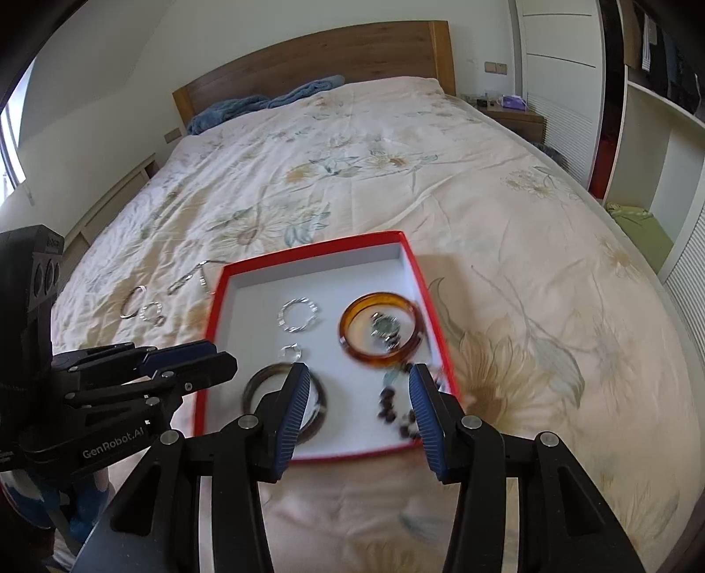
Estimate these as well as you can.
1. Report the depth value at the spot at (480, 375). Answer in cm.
20.2 cm
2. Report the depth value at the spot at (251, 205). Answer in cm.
46.2 cm
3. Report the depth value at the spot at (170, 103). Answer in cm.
124.2 cm
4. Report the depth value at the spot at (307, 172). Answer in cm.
50.9 cm
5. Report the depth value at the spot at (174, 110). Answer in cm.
130.0 cm
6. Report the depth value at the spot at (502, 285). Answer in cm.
24.4 cm
